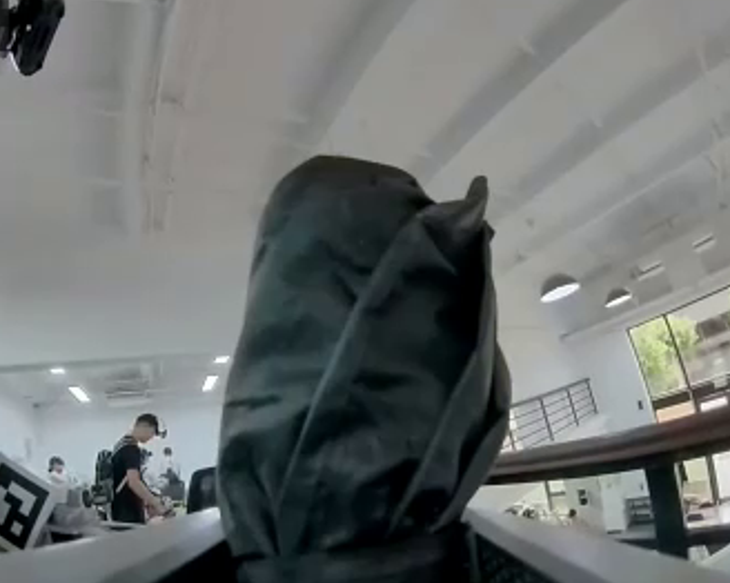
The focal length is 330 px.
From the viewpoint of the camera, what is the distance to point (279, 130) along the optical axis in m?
2.707

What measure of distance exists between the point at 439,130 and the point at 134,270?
3.264 m

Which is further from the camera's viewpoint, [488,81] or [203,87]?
[488,81]

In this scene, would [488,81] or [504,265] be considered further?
[504,265]

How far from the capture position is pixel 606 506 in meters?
4.840

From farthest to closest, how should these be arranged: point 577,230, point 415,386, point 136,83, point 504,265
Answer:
point 504,265
point 577,230
point 136,83
point 415,386

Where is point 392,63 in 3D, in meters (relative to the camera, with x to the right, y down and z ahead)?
(0.223, -1.859, 2.515)

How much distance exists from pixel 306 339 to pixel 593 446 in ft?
2.466

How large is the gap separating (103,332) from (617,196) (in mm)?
6224

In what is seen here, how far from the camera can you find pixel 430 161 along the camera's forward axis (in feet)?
11.867

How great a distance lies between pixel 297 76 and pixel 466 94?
5.275 ft

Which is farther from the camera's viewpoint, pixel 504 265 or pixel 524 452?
pixel 504 265

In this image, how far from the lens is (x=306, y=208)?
0.339 feet

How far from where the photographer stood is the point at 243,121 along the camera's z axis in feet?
8.205

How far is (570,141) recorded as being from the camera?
3.583 m

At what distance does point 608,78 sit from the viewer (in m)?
2.767

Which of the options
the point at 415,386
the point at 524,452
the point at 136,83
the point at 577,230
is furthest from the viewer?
the point at 577,230

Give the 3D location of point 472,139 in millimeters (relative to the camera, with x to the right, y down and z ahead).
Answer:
(1086, -1575, 3267)

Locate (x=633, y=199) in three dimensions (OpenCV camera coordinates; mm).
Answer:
(3753, -1427, 4009)

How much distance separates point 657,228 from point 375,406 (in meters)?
6.494

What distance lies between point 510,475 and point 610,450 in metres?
0.257

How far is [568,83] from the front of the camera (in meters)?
2.847

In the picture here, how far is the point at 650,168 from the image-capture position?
12.197 feet
